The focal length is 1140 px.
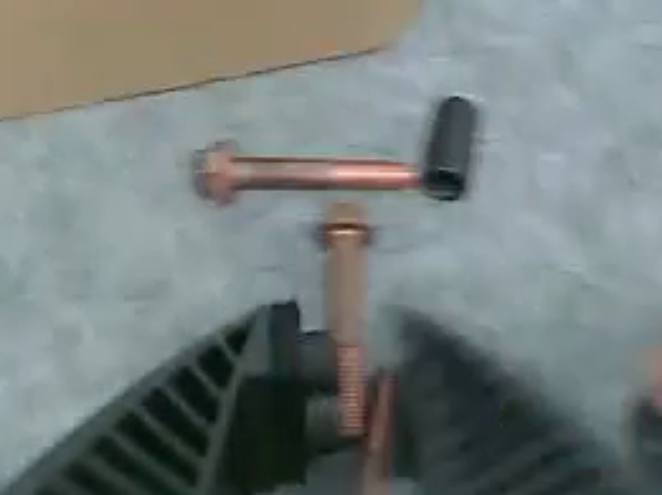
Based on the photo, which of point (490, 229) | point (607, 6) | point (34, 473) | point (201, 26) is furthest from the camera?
point (607, 6)

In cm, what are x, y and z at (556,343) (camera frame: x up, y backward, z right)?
(-3.1, -37.5, 7.4)

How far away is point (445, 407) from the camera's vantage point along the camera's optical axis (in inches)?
4.52

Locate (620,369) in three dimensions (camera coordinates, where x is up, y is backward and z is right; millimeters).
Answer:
(-40, -377, 95)

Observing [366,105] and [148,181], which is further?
[366,105]

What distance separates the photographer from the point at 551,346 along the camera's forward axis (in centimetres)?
37.5

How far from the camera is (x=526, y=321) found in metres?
0.377

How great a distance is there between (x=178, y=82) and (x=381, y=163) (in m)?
0.074

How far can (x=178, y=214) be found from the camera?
1.197 feet

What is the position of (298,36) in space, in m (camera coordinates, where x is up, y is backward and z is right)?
(0.073, -0.390, -0.011)

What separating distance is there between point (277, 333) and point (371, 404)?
0.224 m

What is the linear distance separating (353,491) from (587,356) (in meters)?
0.097

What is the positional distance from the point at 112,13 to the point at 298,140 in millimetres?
82

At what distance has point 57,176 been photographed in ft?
1.185

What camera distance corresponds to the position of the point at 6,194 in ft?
1.161

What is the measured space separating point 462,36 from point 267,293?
0.144m

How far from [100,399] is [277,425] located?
0.716 ft

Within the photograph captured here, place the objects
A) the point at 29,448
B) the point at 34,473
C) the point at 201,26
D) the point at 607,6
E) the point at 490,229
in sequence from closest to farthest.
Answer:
the point at 34,473, the point at 29,448, the point at 201,26, the point at 490,229, the point at 607,6

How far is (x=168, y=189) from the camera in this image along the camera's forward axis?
14.54 inches

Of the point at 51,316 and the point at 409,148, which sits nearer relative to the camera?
the point at 51,316

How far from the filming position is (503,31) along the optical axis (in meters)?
0.445

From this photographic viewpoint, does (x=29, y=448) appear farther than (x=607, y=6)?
No

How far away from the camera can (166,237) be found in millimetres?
360
